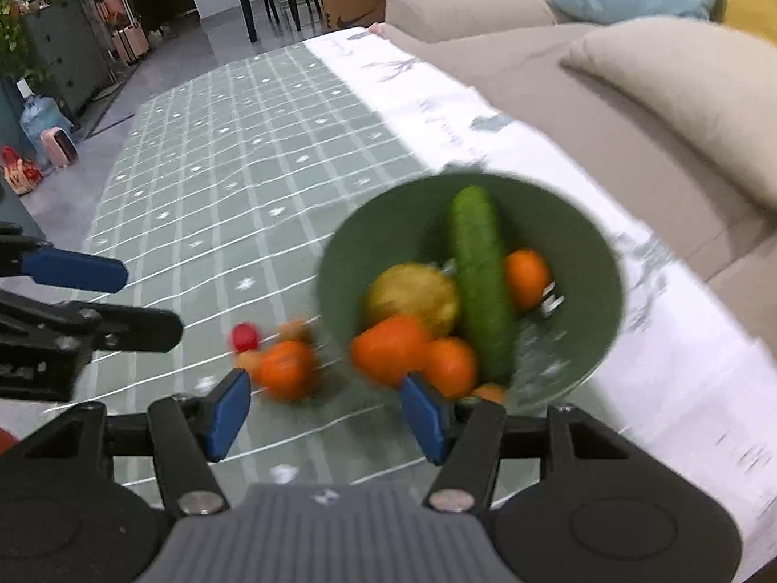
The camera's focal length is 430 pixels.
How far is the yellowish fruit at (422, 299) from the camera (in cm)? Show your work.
Actual span ≈ 6.2 cm
Endpoints: (368, 290), (459, 306)
Apparent span = √((459 − 368)² + (306 − 290)²) = 92 px
Depth = focal length × actual span ÷ apparent span = 430 × 6.2 ÷ 92 = 29.0 cm
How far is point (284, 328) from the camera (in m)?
0.323
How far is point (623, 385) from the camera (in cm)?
23.9
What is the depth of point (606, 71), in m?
0.465
